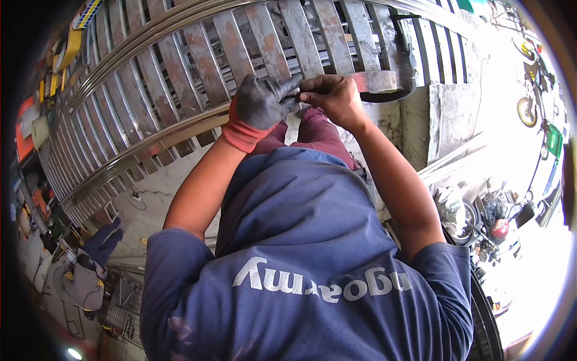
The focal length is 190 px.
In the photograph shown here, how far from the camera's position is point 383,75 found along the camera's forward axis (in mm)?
353

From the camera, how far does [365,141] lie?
1.062ft

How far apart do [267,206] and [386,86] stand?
1.288ft

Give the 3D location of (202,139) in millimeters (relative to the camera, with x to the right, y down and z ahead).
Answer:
(-233, -116, 424)

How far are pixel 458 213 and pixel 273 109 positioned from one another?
194.1 centimetres

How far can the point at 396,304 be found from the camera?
6.27 inches

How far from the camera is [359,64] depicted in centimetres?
37.0

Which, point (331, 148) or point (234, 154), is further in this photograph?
point (331, 148)

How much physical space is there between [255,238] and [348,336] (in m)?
0.199

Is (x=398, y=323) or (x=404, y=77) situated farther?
(x=404, y=77)

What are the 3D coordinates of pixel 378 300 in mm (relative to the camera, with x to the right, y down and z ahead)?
(103, 139, 174)

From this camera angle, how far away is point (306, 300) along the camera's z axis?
183mm

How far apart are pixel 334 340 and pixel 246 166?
436 mm

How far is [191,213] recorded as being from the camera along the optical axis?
0.306 meters

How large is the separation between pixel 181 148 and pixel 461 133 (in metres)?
2.095

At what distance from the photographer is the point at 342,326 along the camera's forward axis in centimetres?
15.2

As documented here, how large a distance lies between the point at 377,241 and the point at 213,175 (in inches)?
11.96

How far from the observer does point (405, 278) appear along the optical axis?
0.624 ft

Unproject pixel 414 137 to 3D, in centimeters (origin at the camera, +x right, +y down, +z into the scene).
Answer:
(96.5, -37.4, 121.0)

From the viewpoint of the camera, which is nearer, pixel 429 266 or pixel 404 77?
pixel 429 266

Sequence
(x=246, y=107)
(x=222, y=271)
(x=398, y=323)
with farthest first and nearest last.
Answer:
(x=246, y=107) > (x=222, y=271) > (x=398, y=323)

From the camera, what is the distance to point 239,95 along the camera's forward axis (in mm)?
289

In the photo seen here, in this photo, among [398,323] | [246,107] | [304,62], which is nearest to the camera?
[398,323]
